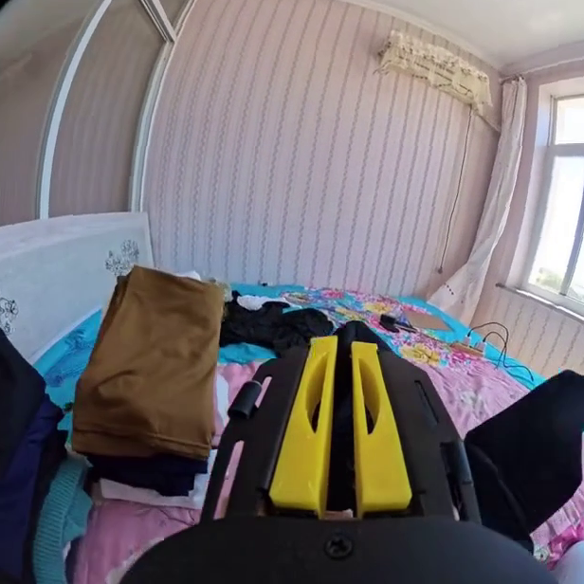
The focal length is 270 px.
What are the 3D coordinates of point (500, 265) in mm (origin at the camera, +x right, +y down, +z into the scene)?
(1874, -317, 1961)

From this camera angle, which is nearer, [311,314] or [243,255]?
[311,314]

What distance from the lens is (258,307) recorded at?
1.57 metres

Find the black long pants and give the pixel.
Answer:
[532, 453]

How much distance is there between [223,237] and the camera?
2162 mm

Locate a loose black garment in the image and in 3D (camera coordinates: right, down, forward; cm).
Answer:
(270,326), at (-10.7, 16.8, 131.9)

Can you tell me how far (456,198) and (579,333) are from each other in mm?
1615

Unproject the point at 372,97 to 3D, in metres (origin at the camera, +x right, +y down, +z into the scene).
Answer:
(0.572, -1.682, 1.898)

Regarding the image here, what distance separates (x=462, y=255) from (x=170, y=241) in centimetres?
268.6

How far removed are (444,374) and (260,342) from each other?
0.86 m

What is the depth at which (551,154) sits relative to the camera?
5.082 feet

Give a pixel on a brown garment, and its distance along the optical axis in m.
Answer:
(145, 361), 0.438 m

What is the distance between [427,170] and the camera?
207.8 cm

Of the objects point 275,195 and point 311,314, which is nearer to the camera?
point 311,314

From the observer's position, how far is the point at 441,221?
2214 mm

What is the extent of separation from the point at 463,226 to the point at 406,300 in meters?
0.98

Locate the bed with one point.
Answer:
[507, 392]

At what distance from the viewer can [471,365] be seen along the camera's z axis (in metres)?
1.14

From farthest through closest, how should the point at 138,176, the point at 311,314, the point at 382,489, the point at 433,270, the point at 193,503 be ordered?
the point at 433,270 > the point at 138,176 > the point at 311,314 > the point at 193,503 > the point at 382,489

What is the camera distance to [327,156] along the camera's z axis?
2.04 meters

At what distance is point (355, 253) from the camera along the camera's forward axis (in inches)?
89.60

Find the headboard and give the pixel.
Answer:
[5,276]
